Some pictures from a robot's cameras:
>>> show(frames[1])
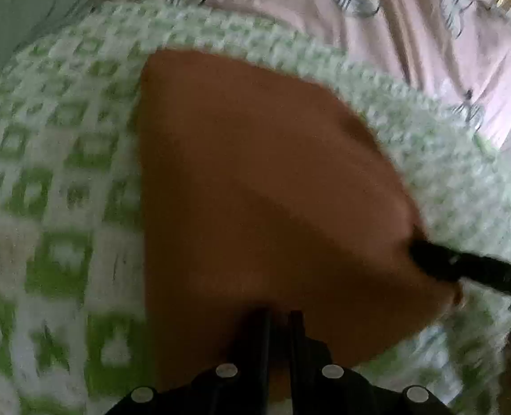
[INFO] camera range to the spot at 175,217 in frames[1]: 14.1 cm
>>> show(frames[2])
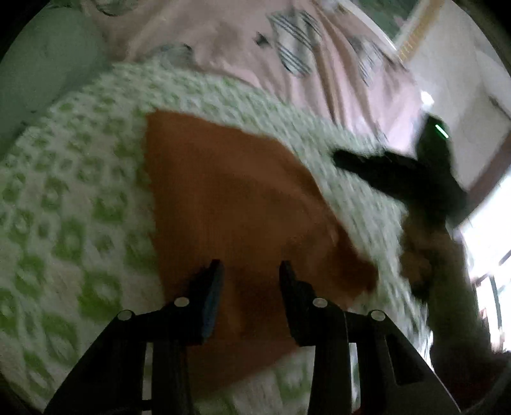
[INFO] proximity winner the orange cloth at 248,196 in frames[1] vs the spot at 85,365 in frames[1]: the spot at 85,365 in frames[1]
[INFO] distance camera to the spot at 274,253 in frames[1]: 14.1 cm
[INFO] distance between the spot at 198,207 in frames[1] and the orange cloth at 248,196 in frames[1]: 2.9 cm
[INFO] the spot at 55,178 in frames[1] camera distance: 15.9 cm
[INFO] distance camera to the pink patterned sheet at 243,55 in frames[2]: 37.1 cm
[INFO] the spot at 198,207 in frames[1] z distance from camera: 14.3 cm
